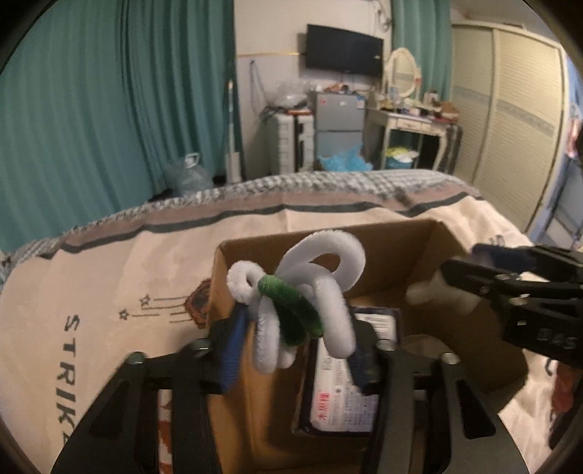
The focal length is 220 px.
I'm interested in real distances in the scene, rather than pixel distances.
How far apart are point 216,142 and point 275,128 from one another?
0.613m

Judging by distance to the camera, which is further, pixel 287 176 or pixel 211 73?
pixel 211 73

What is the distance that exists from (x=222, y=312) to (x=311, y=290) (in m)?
0.077

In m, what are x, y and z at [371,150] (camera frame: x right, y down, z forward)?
(0.756, -0.871, 1.842)

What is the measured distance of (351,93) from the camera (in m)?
1.385

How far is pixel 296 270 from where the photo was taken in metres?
0.101

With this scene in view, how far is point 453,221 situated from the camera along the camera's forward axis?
0.336 meters

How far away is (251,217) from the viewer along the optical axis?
0.345m

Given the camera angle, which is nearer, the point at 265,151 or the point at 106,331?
the point at 106,331

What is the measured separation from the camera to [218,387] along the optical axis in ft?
0.198

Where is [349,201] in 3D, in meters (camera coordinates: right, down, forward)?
(0.105, -0.076, 0.382)

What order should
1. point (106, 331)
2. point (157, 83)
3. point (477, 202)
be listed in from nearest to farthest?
point (106, 331)
point (477, 202)
point (157, 83)

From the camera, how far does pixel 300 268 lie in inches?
3.93

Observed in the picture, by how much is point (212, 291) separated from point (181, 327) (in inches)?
5.41

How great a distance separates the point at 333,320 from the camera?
77mm

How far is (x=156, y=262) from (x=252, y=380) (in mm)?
215

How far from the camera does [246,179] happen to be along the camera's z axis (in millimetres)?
1998

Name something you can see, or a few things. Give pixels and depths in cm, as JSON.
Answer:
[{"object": "white-and-green chenille twist", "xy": [302, 292], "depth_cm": 10.1}]
